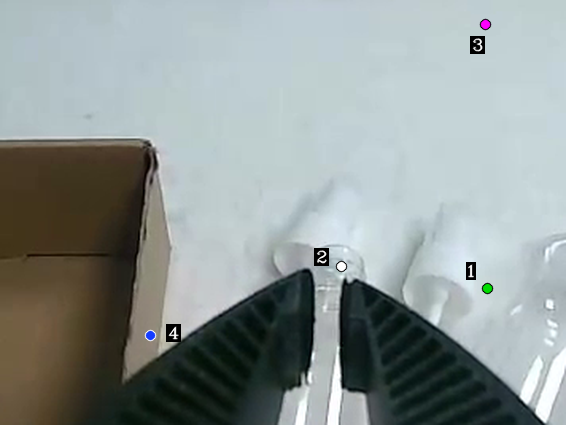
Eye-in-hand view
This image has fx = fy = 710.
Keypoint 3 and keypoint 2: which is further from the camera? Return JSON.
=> {"value": "keypoint 3"}
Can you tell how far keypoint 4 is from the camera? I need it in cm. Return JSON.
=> {"value_cm": 24.5}
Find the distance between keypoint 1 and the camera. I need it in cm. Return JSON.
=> {"value_cm": 27.9}
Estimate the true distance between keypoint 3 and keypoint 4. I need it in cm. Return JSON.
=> {"value_cm": 28.0}
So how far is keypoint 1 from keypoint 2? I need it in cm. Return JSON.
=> {"value_cm": 6.1}
